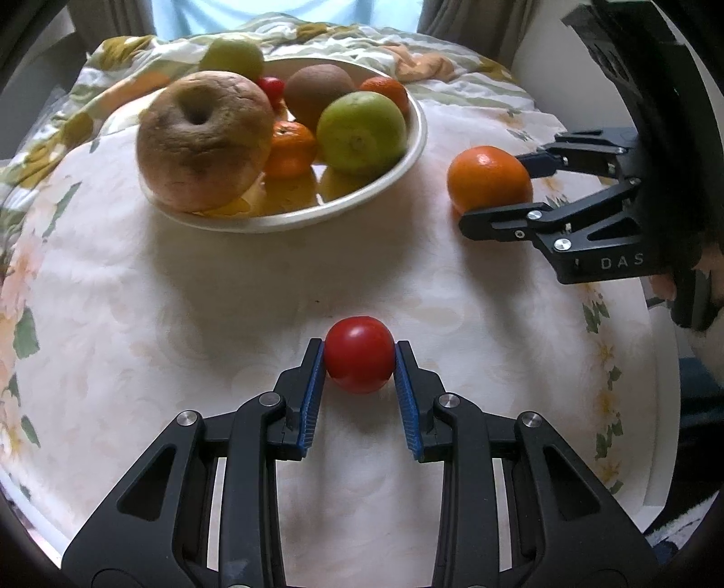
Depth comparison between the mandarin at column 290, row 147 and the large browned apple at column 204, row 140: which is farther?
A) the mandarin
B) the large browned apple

A

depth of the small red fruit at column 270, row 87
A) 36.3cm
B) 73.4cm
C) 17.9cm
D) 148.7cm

C

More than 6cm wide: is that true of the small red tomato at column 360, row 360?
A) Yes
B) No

B

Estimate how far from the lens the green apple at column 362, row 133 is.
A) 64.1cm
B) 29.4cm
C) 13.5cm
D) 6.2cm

C

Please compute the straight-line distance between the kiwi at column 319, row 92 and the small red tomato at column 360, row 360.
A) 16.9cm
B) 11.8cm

A

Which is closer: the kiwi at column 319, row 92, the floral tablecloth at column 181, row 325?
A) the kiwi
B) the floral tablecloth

B

